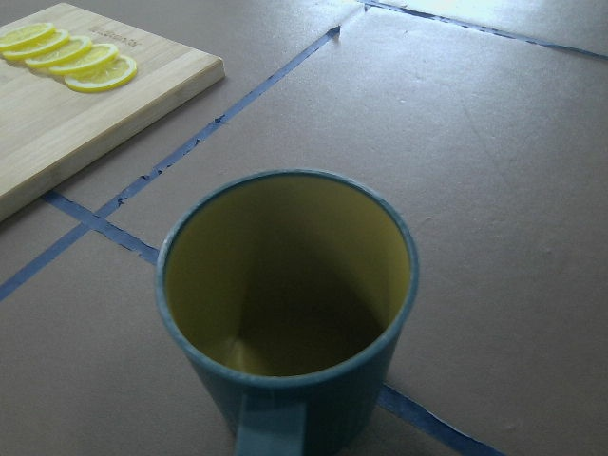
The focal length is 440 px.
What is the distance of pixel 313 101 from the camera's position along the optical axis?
1.198ft

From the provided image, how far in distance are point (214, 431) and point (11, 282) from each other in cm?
15.2

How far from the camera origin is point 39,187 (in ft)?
0.969

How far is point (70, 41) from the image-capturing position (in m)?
0.405

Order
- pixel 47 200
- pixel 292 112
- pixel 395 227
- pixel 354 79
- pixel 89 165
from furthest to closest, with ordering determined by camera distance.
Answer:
pixel 354 79 → pixel 292 112 → pixel 89 165 → pixel 47 200 → pixel 395 227

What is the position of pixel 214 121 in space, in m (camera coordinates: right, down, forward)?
(-0.071, -0.087, 0.350)

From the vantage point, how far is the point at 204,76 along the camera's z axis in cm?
37.8

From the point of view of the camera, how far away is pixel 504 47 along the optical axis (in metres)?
0.418

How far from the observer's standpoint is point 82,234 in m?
0.275

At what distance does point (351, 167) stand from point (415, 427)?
0.175 metres

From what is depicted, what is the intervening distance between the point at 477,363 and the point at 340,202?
0.111 meters

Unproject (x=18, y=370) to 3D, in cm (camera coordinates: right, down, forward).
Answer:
(-14.1, 6.9, 21.6)

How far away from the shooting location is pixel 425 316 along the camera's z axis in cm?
23.0

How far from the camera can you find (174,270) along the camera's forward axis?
0.148 meters

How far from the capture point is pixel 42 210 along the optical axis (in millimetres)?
290

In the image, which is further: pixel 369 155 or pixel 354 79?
pixel 354 79

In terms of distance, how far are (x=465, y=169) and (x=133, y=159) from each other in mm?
236

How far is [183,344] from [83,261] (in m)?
0.170

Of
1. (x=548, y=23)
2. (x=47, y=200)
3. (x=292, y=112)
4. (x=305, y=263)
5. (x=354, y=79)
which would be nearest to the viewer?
(x=305, y=263)

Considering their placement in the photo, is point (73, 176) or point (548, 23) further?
point (548, 23)

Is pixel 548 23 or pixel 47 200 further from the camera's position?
pixel 548 23

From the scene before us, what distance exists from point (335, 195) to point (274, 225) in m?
0.030

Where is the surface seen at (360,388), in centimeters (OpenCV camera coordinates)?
(1.7, 4.9, 13.7)
